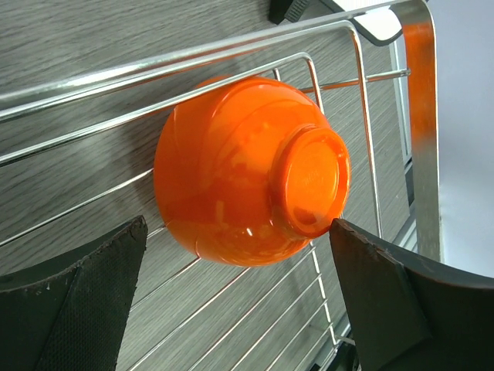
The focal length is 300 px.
sideways move to the bowl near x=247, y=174 (m)	0.003 right
distance camera to the bowl (m)	0.124
